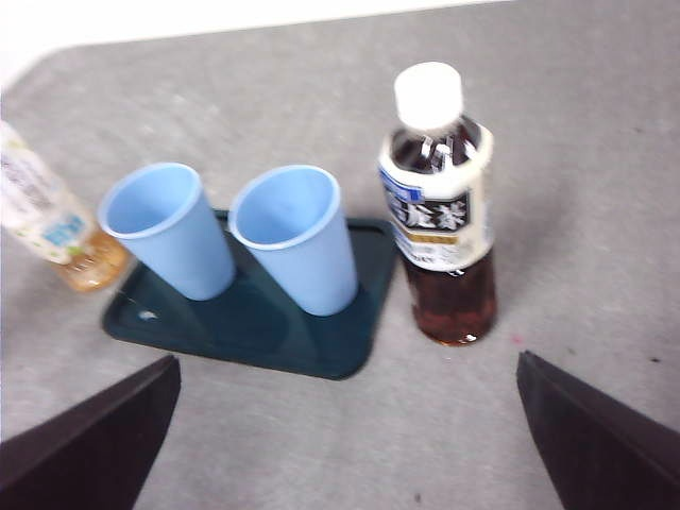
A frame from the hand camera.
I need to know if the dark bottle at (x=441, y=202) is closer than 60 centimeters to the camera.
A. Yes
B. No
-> A
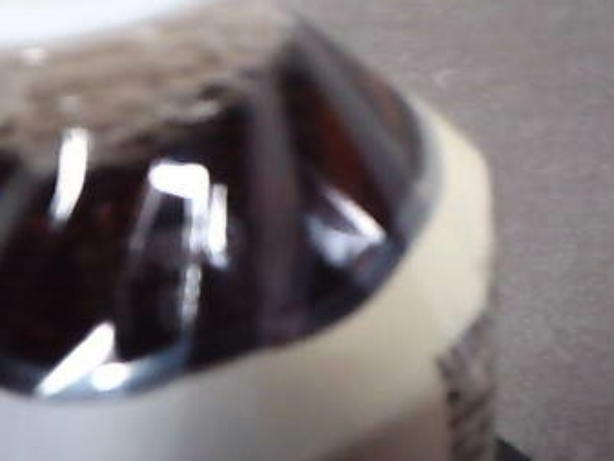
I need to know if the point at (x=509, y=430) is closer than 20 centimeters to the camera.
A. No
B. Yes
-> A
